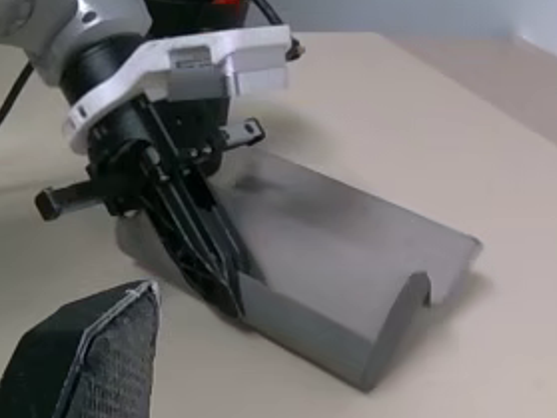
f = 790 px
the spot at pixel (332, 391) camera range: 13.4 in
spatial distance the spot at pixel (182, 155) to the spot at pixel (8, 413): 12.1 in
depth excess of the spot at pixel (238, 217) over the spot at pixel (44, 389): 13.1 in
the spot at pixel (188, 233) z-depth: 14.2 in
the spot at pixel (116, 49) camera depth: 14.6 in
est. distance the spot at pixel (44, 389) to the spot at pixel (238, 217): 13.1 in
the spot at pixel (8, 413) distance from lens: 2.7 in
the spot at pixel (182, 155) z distance from camera: 14.6 in
